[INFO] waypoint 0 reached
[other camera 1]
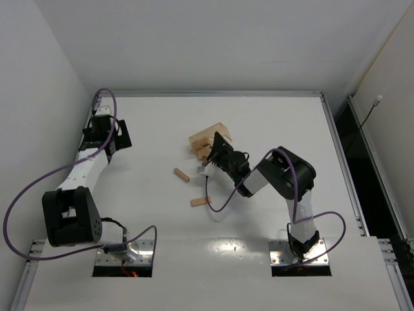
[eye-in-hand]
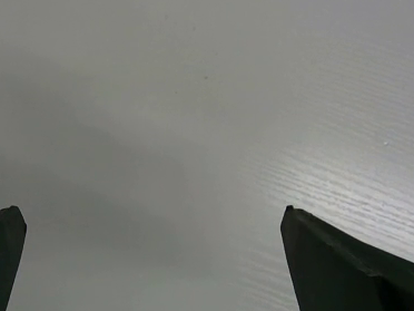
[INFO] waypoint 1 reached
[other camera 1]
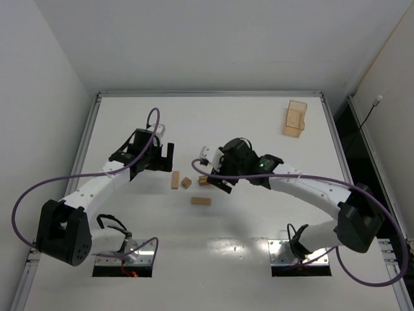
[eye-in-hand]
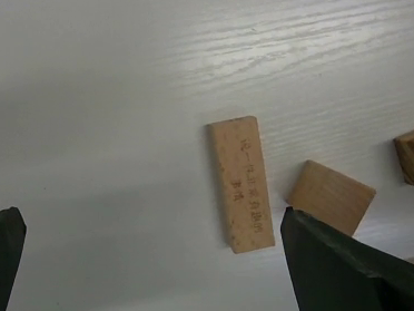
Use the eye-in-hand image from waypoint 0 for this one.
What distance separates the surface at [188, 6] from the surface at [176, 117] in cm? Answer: 7.1
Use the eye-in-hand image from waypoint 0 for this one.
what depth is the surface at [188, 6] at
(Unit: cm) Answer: 27.7
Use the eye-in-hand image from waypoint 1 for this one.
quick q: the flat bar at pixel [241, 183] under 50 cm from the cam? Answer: Yep.
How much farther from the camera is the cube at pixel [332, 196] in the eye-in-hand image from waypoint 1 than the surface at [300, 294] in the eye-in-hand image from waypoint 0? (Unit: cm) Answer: 10.6
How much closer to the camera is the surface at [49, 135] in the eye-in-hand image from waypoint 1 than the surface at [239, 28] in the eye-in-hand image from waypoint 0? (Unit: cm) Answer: 4.2
